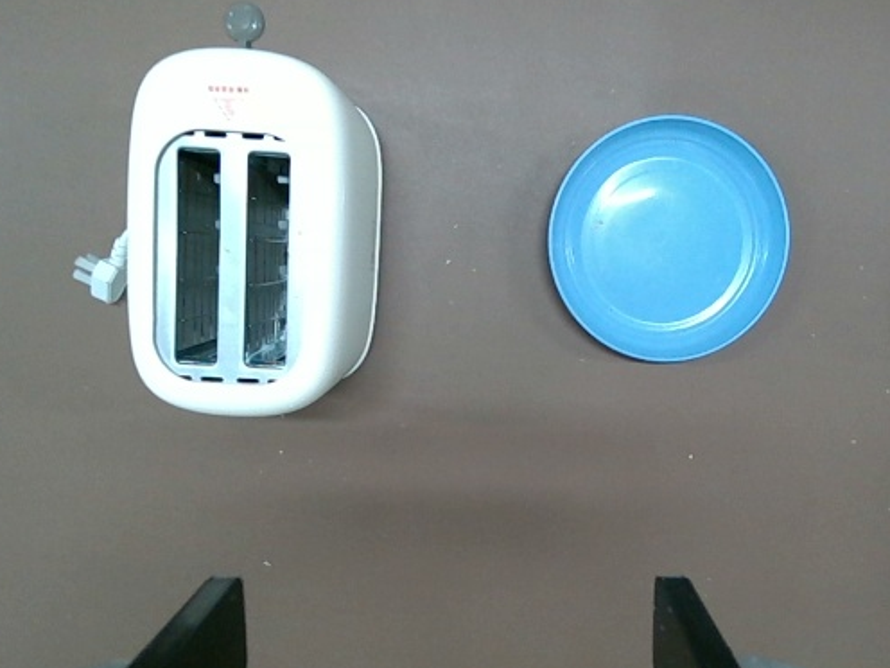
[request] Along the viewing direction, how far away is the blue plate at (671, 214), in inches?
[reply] The depth is 22.7 in.
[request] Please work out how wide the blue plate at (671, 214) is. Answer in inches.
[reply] It measures about 7.7 in.
